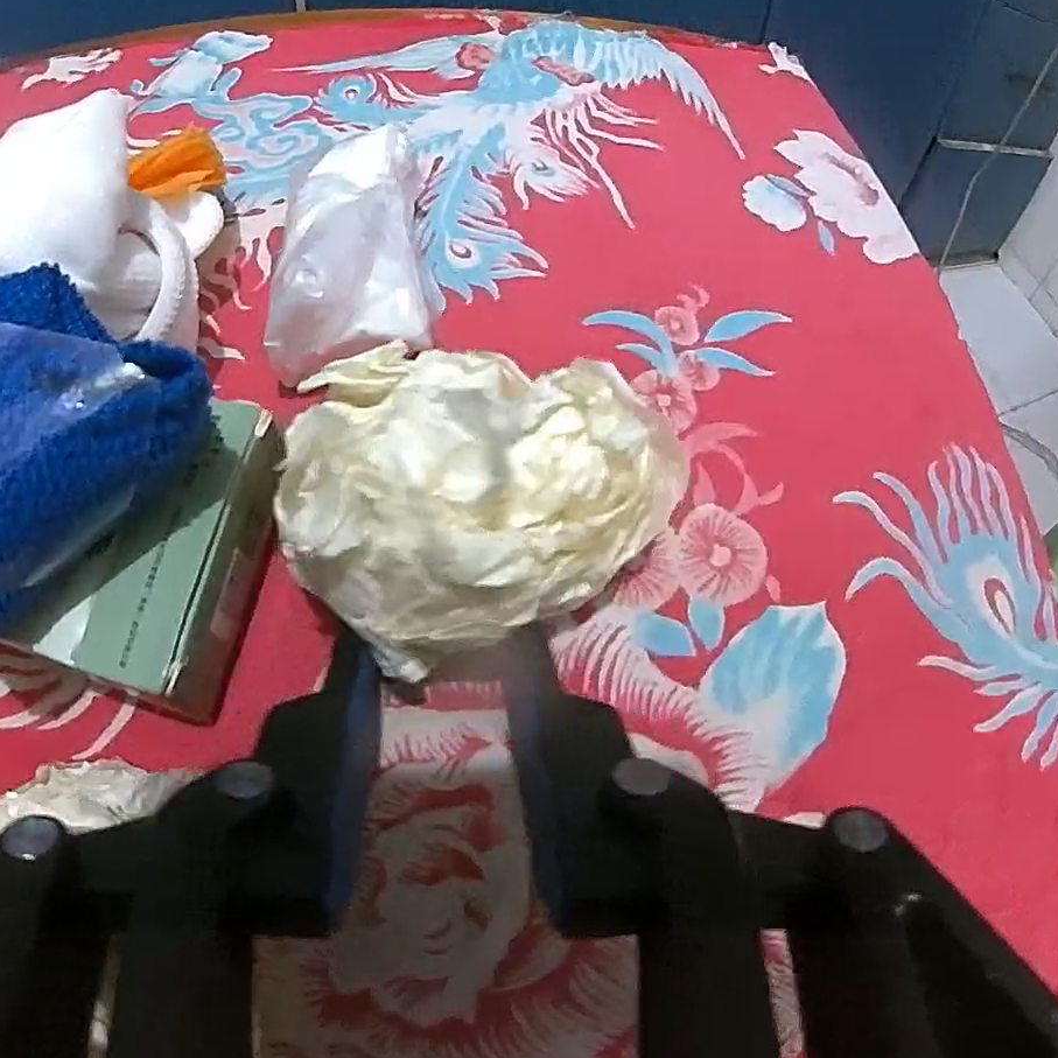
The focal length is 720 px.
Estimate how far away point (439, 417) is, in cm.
10.7
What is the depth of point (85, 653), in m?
0.10
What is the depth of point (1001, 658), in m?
0.12
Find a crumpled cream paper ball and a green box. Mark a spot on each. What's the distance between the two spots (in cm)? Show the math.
Crumpled cream paper ball: at (483, 494), depth ~ 10.2 cm
Green box: at (180, 598), depth ~ 10.9 cm
Gap across the image ~ 5.1 cm
Depth gap = 10.9 - 10.2 = 0.7 cm
Total distance = sqrt(gap across the image**2 + depth gap**2) = sqrt(5.1**2 + 0.7**2) = 5.1 cm
